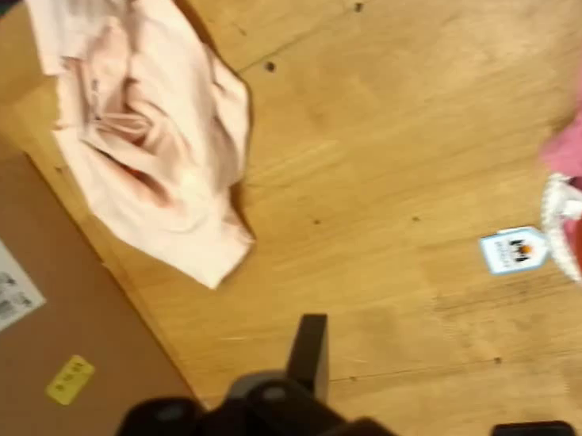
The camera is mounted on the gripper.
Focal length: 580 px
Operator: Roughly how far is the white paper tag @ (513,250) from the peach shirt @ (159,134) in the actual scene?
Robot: 29.7 cm
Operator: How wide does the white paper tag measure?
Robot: 5.0 cm
